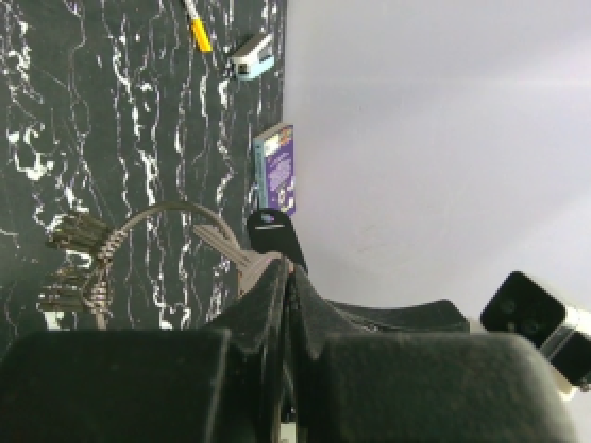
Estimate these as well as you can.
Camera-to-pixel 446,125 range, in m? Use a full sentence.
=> In this image, the depth of pixel 446,125 is roughly 0.680 m.
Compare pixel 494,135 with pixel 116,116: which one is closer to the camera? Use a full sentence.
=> Out of pixel 494,135 and pixel 116,116, closest to the camera is pixel 116,116.
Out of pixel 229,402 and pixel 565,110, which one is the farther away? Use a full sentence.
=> In this photo, of pixel 229,402 and pixel 565,110, the more distant one is pixel 565,110.
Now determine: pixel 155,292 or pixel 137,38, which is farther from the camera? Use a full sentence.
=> Of pixel 155,292 and pixel 137,38, the camera is farther from pixel 155,292.
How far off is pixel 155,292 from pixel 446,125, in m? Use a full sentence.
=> As the crow flies, pixel 446,125 to pixel 155,292 is 0.586 m.
